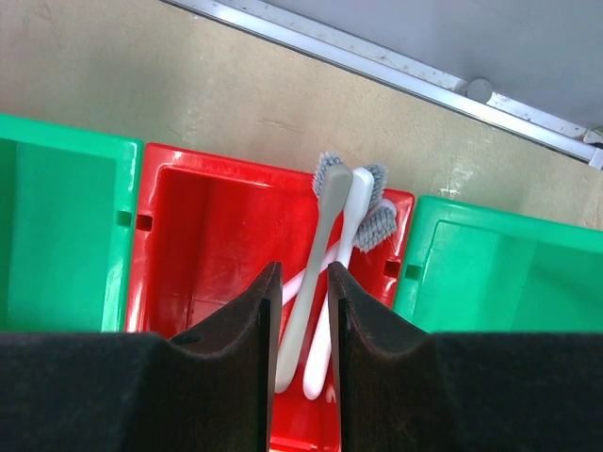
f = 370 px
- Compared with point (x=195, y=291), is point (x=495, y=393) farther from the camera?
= No.
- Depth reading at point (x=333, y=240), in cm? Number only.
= 16.9
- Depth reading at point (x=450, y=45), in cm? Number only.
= 22.2
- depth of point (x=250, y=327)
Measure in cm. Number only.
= 8.3
